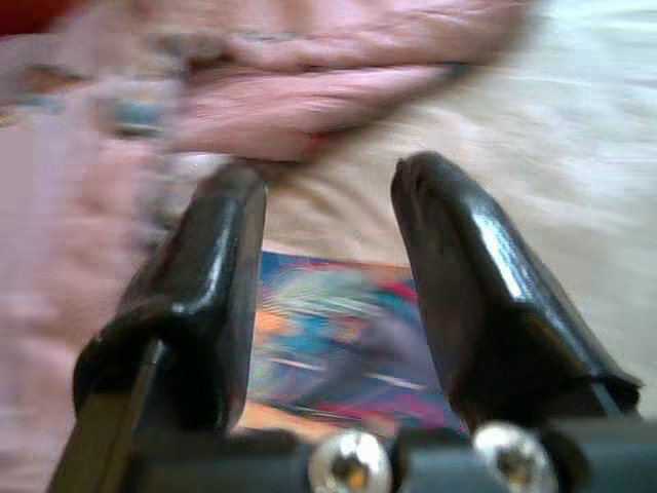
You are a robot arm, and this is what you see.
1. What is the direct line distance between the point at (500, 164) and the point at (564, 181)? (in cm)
Around 5.1 centimeters.
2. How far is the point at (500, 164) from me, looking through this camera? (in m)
0.346 meters from the camera.
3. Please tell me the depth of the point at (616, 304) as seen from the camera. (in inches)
Around 10.1 inches.
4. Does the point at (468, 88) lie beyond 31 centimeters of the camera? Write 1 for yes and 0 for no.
1
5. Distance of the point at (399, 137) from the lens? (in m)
Its depth is about 0.370 meters.
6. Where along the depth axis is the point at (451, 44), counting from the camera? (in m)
It's roughly 0.393 meters from the lens.
